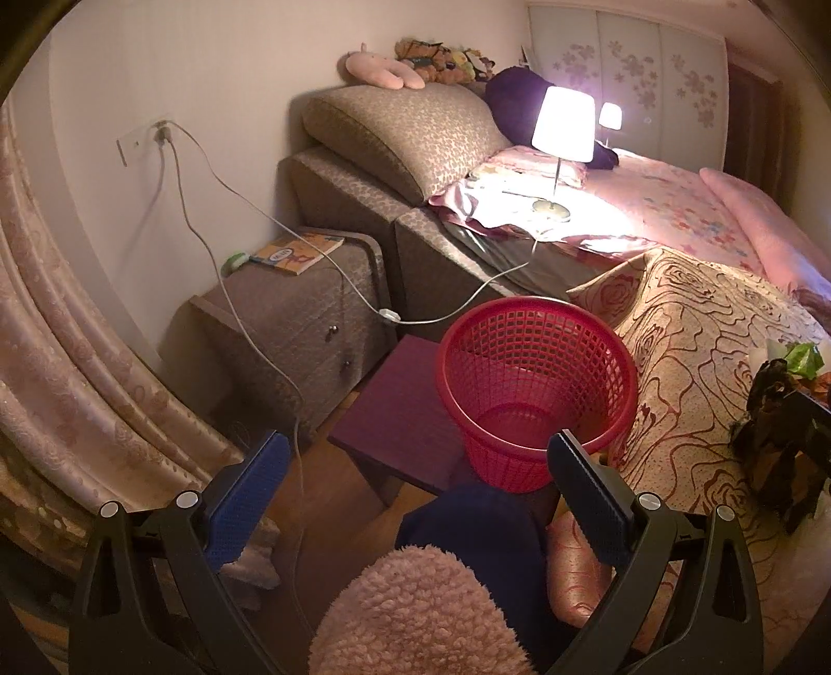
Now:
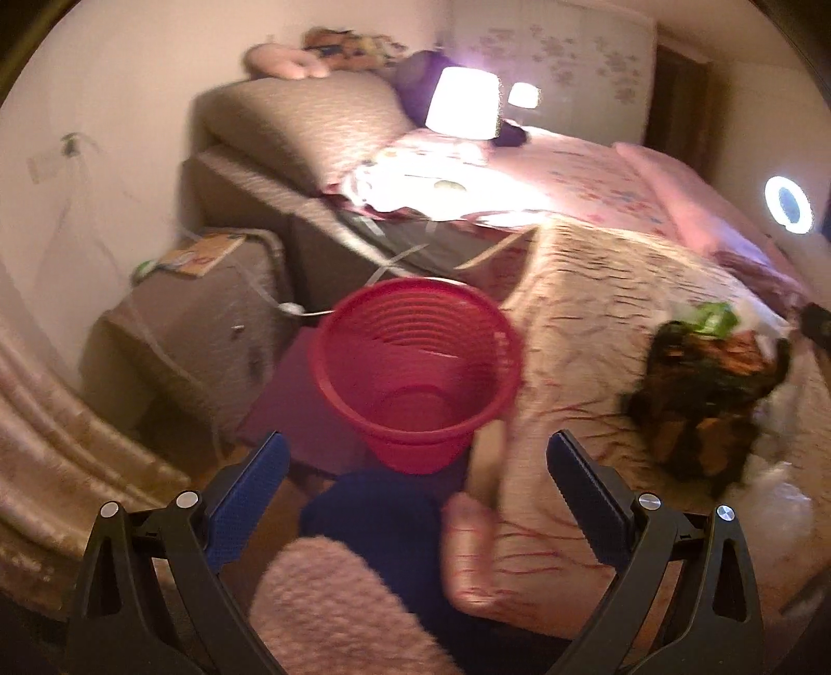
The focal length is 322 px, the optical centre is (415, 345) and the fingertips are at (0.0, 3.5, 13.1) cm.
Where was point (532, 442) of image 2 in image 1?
[654, 465]
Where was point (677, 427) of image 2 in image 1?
[772, 459]
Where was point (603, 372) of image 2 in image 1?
[712, 403]
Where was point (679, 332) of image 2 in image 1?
[780, 369]
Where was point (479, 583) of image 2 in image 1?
[586, 598]
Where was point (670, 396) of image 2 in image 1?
[771, 429]
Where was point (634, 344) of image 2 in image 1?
[737, 379]
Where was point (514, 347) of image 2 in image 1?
[628, 374]
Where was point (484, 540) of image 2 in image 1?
[590, 558]
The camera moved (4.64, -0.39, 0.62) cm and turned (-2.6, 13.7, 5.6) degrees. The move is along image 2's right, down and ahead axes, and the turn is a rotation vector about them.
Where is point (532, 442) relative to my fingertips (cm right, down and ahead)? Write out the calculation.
In image 1: (654, 465)
Lens distortion: too large to triangulate
Depth by eye ≈ 18.1 cm
Right of the camera ≈ 7.1 cm
Down from the camera ≈ 5.9 cm
From the fingertips = (right, down, depth) − fingertips = (7.1, 5.9, 18.1) − (0.0, 3.5, 13.1) = (7.1, 2.4, 5.0) cm
If I closed now, would that point be between the fingertips? no
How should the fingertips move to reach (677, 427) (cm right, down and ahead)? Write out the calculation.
In image 1: (772, 459)
Lens distortion: too large to triangulate
Depth by eye ≈ 13.3 cm
Right of the camera ≈ 14.9 cm
Down from the camera ≈ 4.7 cm
From the fingertips = (right, down, depth) − fingertips = (14.9, 4.7, 13.3) − (0.0, 3.5, 13.1) = (14.9, 1.2, 0.2) cm
If I closed now, would that point be between the fingertips? no
